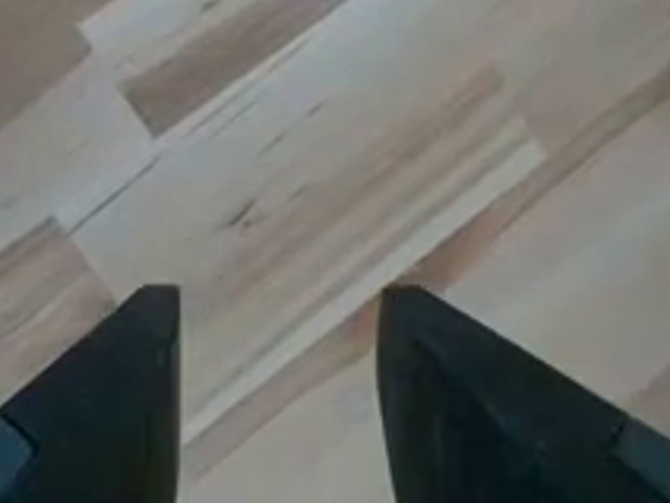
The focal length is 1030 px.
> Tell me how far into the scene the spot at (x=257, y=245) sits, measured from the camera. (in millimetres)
~345 mm.
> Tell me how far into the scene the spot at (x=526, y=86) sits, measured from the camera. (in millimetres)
~372 mm.
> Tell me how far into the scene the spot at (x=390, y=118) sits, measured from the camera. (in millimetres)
~356 mm.
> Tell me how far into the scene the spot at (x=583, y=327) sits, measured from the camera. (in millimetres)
~393 mm.
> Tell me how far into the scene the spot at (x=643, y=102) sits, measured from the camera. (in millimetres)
~390 mm.
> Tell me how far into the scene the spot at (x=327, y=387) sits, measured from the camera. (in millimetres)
~361 mm.
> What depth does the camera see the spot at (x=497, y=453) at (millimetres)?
~78 mm.
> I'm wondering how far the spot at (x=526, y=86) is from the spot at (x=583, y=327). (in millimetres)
~91 mm.
